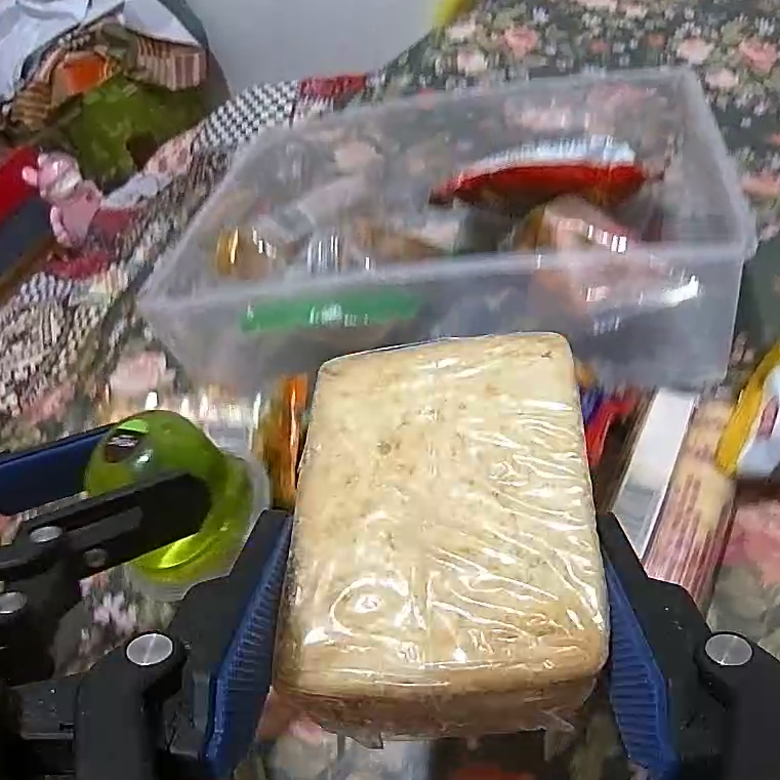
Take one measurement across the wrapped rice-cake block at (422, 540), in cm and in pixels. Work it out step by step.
Physical span ≈ 5.2 cm
Edges: (291, 549), (597, 529)
Span in the image = √((597 - 291)² + (549 - 529)²) = 307 px
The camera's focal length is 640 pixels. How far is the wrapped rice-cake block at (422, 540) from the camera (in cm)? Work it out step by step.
Distance = focal length × physical span / span in the image = 640 × 5.2 / 307 = 10.8 cm
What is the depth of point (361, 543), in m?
0.104
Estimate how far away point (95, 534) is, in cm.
12.8
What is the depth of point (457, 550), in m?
0.100
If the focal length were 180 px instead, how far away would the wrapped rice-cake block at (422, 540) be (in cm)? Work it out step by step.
Distance = focal length × physical span / span in the image = 180 × 5.2 / 307 = 3.0 cm
